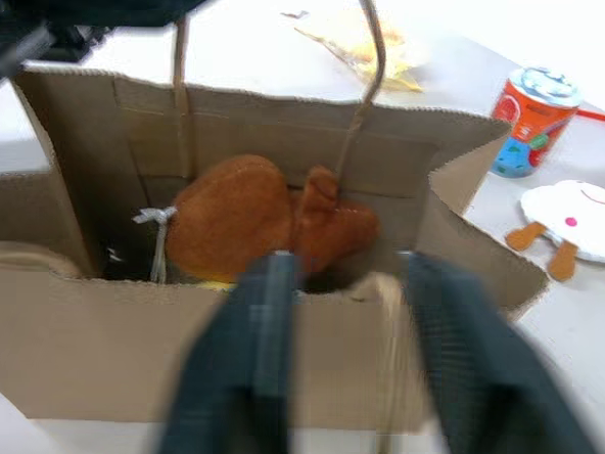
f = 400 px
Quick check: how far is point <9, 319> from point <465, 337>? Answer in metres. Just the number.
0.144
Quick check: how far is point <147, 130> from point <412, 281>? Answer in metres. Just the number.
0.168
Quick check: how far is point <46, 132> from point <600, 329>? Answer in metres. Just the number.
0.350
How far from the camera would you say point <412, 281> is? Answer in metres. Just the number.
0.091
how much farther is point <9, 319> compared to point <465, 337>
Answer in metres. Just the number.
0.069
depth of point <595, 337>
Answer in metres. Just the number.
0.264
